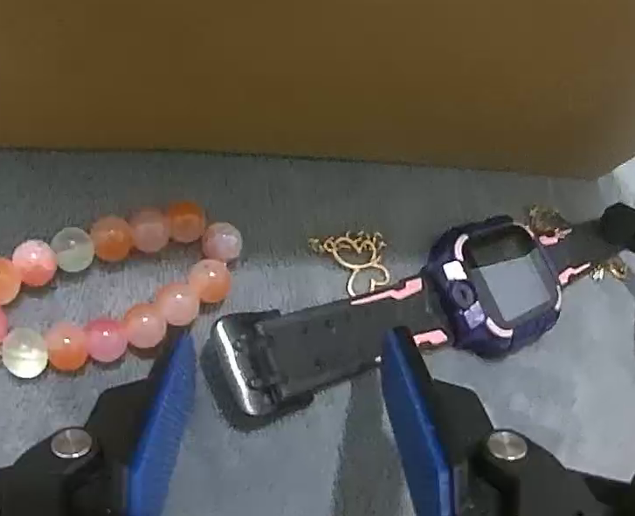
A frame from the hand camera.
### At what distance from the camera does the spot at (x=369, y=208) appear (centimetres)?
16.0 cm

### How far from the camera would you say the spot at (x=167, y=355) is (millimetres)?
102 mm

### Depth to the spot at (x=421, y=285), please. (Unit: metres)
0.155 m

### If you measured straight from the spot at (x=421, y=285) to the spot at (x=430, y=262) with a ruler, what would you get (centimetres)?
0.9 cm

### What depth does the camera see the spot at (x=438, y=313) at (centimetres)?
15.4 cm

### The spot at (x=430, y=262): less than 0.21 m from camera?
Yes

